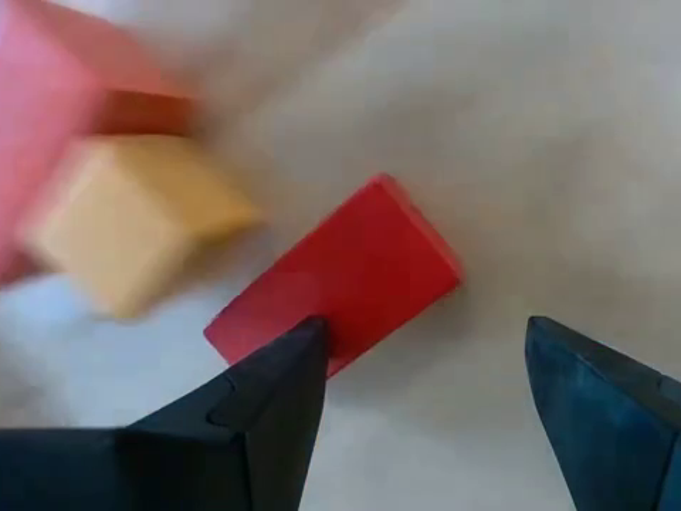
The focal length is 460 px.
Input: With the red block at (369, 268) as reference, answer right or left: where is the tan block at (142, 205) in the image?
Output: Left
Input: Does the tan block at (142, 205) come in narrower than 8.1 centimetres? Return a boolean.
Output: True
